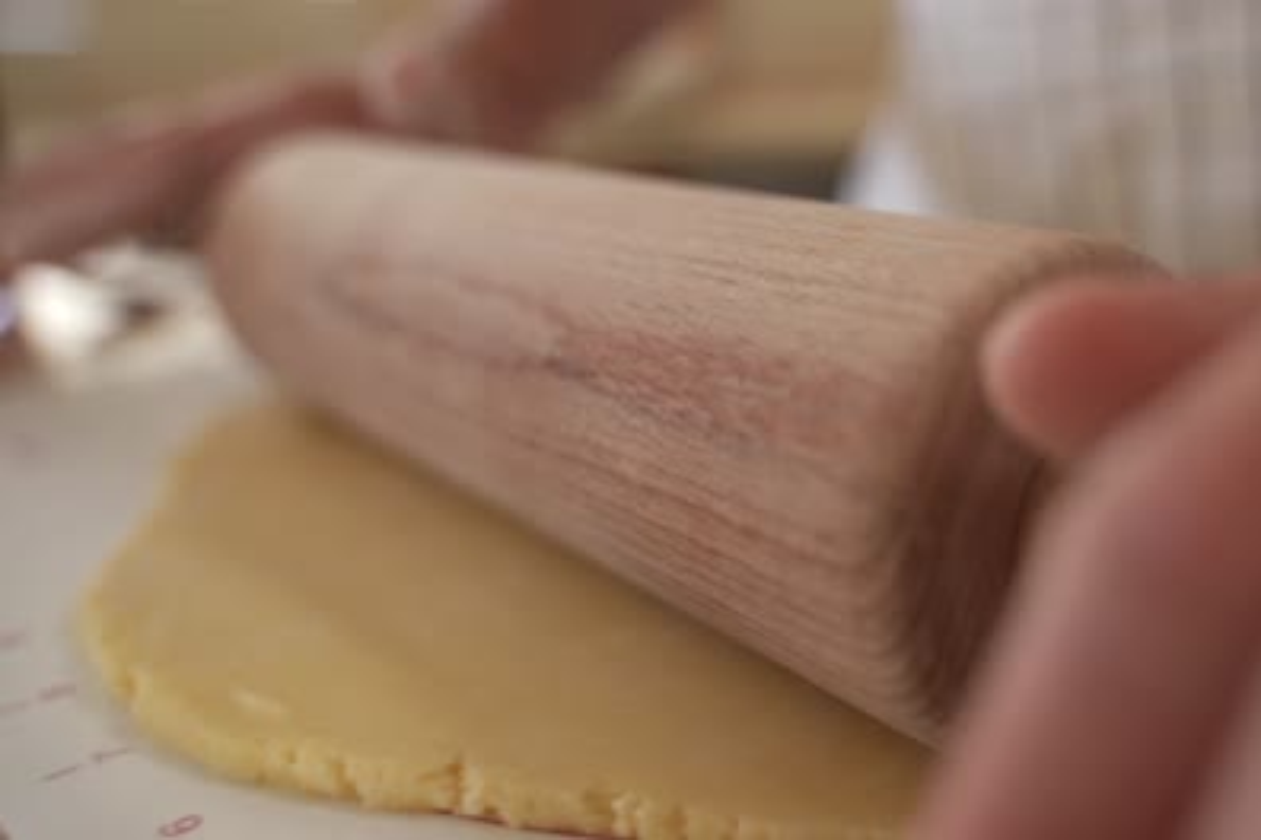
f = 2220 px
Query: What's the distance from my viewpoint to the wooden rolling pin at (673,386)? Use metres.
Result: Roughly 0.36 m
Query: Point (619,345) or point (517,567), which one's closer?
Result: Point (619,345)
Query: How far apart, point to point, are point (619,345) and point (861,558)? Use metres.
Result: Roughly 0.08 m
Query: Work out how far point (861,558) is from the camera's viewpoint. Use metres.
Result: Roughly 0.31 m
